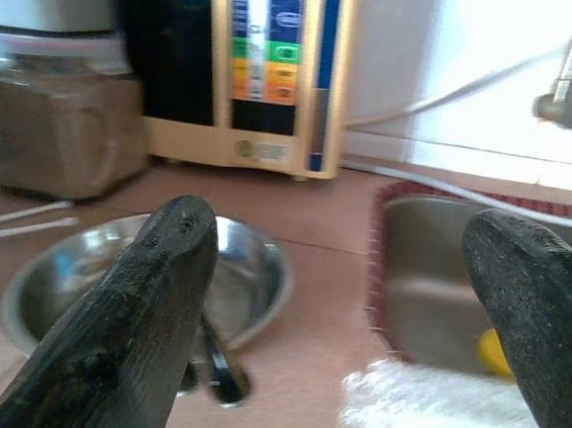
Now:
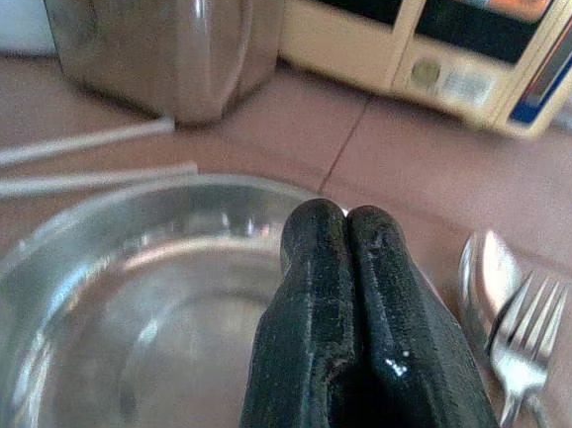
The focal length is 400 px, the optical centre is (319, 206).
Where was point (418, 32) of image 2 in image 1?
[229, 125]
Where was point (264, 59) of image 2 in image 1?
[134, 157]
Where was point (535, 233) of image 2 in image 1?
[323, 235]
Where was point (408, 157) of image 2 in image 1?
[240, 204]
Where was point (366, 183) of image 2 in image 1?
hidden
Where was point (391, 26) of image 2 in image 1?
[212, 125]
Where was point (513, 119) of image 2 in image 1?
[308, 168]
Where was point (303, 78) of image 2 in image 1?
[173, 168]
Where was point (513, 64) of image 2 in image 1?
[291, 136]
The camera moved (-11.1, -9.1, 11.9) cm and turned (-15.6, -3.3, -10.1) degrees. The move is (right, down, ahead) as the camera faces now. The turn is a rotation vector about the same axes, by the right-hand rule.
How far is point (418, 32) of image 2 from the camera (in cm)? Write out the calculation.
Same point in image 1: (229, 125)
Lens distortion: small
Without the rotation = (229, 125) rotated by (15.6, 3.3, 10.1) degrees = (272, -11)
Parallax in x = 272 - 418 = -146 px
Pixels from centre = 272 - 319 = -47 px
Depth = (focal length * move right - pixels from centre * move ahead) / parallax = (400 * (-11.1) - (-47) * 11.9) / (-146) = (-4440 - (-559.3)) / (-146) = -3880.7 / (-146) = 26.6 cm
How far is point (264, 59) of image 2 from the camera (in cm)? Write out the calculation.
Same point in image 1: (134, 157)
Lens distortion: small
Without the rotation = (134, 157) rotated by (15.6, 3.3, 10.1) degrees = (169, 10)
Parallax in x = 169 - 264 = -95 px
Pixels from centre = 169 - 319 = -150 px
Depth = (focal length * move right - pixels from centre * move ahead) / parallax = (400 * (-11.1) - (-150) * 11.9) / (-95) = (-4440 - (-1785)) / (-95) = -2655 / (-95) = 27.9 cm
